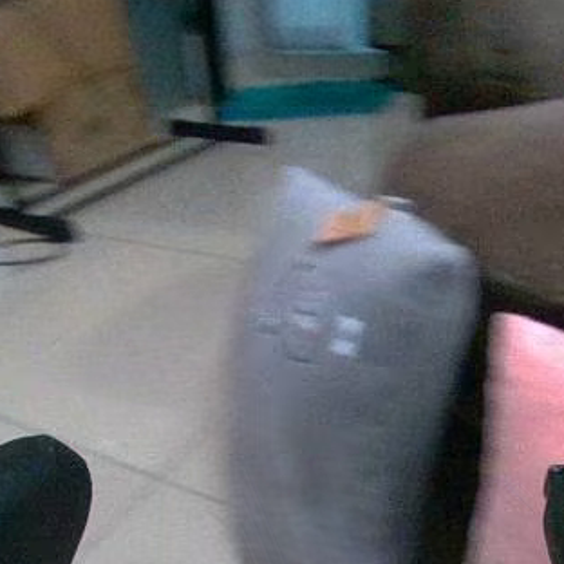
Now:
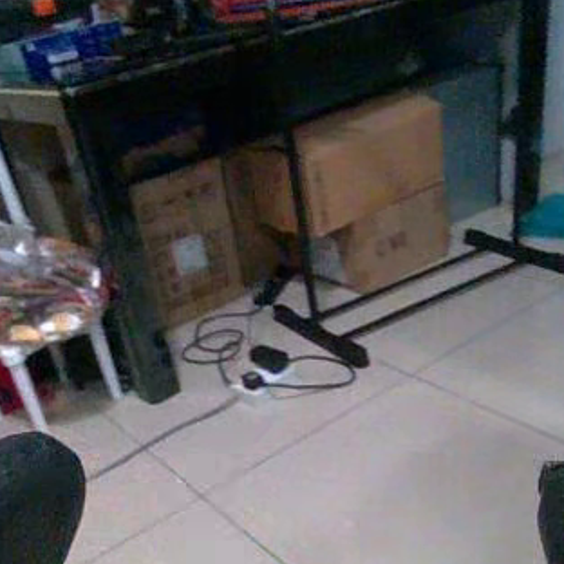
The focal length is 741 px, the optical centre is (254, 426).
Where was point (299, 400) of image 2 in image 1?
[5, 278]
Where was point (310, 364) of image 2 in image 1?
[15, 247]
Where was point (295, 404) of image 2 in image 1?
[1, 281]
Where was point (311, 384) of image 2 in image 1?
[17, 260]
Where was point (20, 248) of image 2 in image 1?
out of view
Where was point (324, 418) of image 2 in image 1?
[33, 288]
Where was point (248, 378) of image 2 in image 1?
out of view
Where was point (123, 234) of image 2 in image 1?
out of view
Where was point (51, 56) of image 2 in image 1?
out of view
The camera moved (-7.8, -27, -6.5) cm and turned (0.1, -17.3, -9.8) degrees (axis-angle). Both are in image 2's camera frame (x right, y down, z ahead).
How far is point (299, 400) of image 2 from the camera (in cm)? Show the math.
In image 1: (5, 278)
Lens distortion: small
Without the rotation = (5, 278) rotated by (-0.1, 17.3, 9.8) degrees = (263, 267)
Shift in y = 267 - 400 = -133 px
Pixels from centre = 267 - 426 = -159 px
Depth = (focal length × move down - pixels from centre × move ahead) / shift = (741 × (-27) - (-159) × (-6.5)) / (-133) = (-20007 - 1033.5) / (-133) = -21040.5 / (-133) = 158.2 cm
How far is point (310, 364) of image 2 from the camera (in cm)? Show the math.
In image 1: (15, 247)
Lens distortion: small
Without the rotation = (15, 247) rotated by (-0.1, 17.3, 9.8) degrees = (277, 238)
Shift in y = 238 - 364 = -126 px
Pixels from centre = 238 - 426 = -188 px
Depth = (focal length × move down - pixels from centre × move ahead) / shift = (741 × (-27) - (-188) × (-6.5)) / (-126) = (-20007 - 1222) / (-126) = -21229 / (-126) = 168.5 cm
